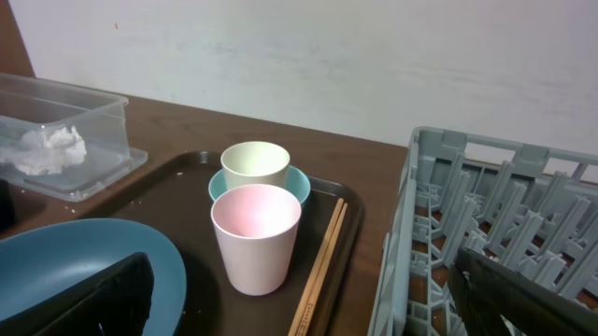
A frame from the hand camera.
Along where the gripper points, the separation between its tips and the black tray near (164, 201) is 27.3 cm.
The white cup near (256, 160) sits 27.1 cm from the gripper's fingertips.
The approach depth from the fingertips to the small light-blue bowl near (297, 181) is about 26.5 cm.
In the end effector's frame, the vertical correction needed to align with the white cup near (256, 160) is 7.1 cm down.
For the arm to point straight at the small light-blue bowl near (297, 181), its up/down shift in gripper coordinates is 10.3 cm down.
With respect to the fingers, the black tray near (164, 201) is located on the left.
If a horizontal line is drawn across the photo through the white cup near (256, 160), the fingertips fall below it.
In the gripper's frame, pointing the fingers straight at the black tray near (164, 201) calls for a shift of 17.6 cm left and 13.7 cm down.
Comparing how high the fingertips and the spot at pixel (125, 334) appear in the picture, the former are higher.
